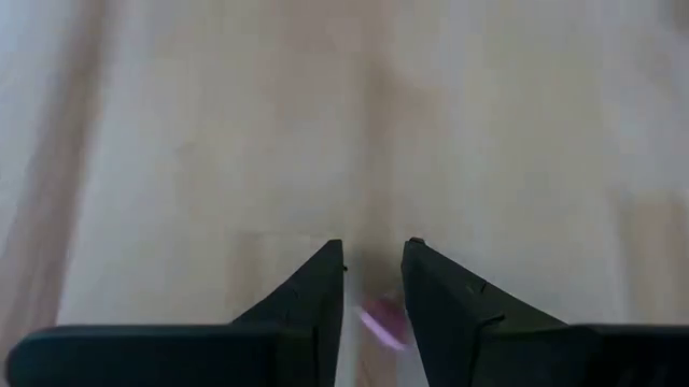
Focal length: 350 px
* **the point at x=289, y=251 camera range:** 0.114 metres
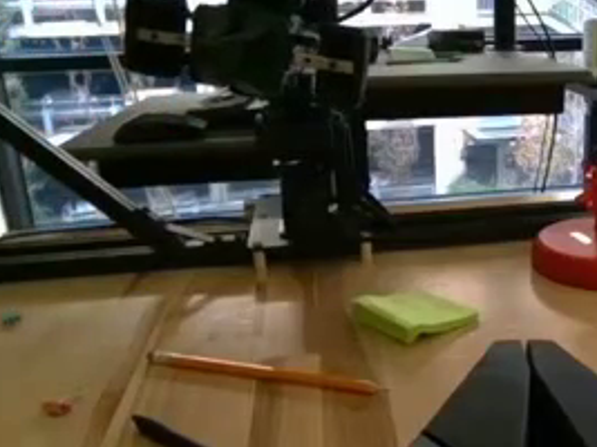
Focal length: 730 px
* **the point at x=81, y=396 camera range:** 0.530 metres
